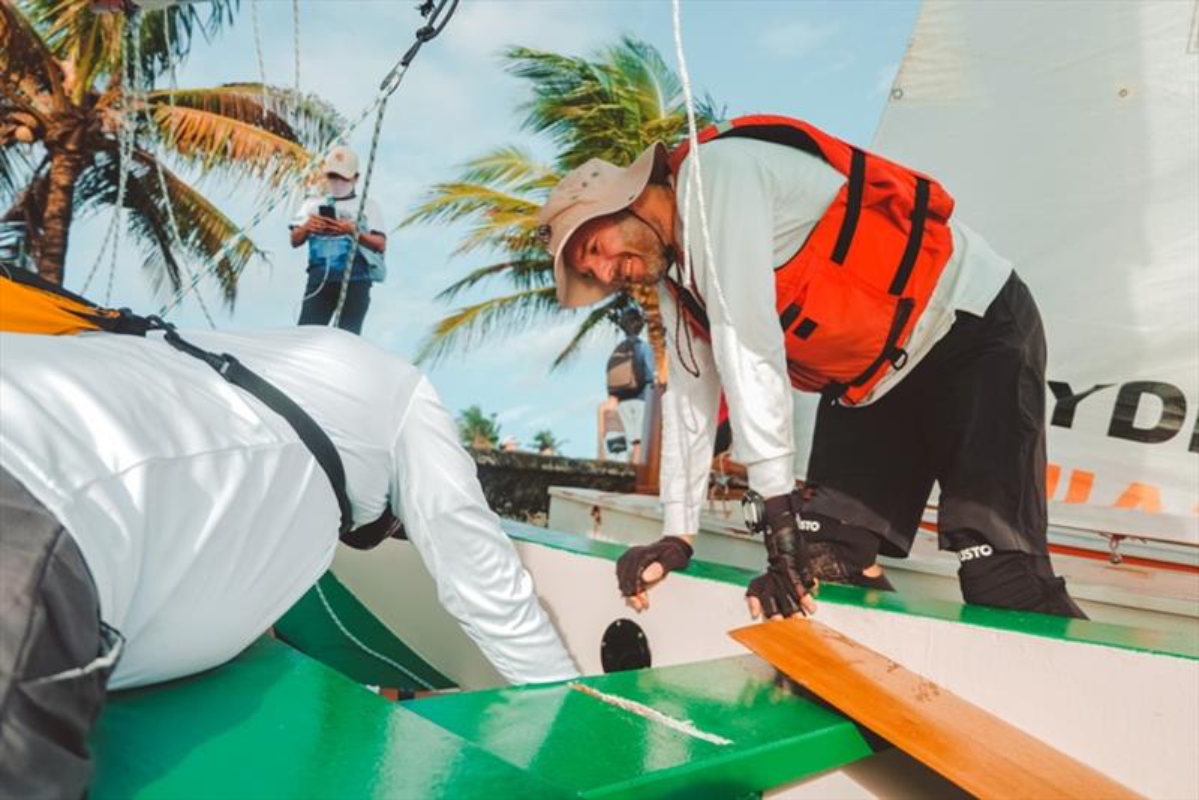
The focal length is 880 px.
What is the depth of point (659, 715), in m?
1.016
